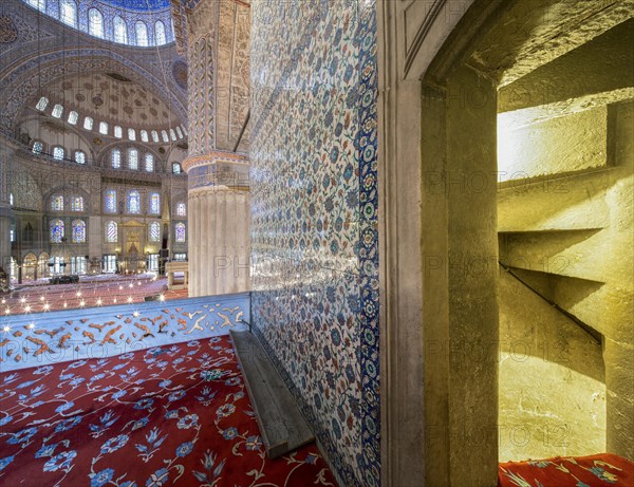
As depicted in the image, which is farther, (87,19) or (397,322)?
(87,19)

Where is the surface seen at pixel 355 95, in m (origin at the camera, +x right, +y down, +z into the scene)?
(0.17, -0.65, 1.08)

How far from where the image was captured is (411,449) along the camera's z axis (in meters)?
0.83

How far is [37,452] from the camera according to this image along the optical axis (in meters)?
1.38

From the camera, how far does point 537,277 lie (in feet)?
8.59

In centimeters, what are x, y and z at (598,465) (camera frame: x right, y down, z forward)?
(145, 115, 127)

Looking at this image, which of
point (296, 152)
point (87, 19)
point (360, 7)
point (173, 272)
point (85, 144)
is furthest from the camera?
point (85, 144)

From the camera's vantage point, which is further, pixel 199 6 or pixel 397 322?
pixel 199 6

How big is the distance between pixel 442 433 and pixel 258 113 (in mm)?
3046

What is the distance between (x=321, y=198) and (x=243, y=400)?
159 centimetres

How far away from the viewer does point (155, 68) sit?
46.8 ft

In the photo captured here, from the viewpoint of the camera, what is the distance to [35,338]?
237cm

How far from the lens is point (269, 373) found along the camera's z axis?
6.70ft

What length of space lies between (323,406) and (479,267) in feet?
3.52

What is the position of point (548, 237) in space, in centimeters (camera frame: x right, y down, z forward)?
(206, -6, 219)

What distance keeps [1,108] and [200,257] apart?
47.1 ft

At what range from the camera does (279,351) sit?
6.79 ft

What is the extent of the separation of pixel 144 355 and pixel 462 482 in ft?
9.47

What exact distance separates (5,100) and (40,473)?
17.6 meters

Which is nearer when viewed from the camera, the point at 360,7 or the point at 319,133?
the point at 360,7

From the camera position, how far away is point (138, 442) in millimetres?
1453

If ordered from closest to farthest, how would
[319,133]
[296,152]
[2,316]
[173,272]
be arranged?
1. [319,133]
2. [296,152]
3. [2,316]
4. [173,272]

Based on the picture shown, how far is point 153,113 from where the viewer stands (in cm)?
1862
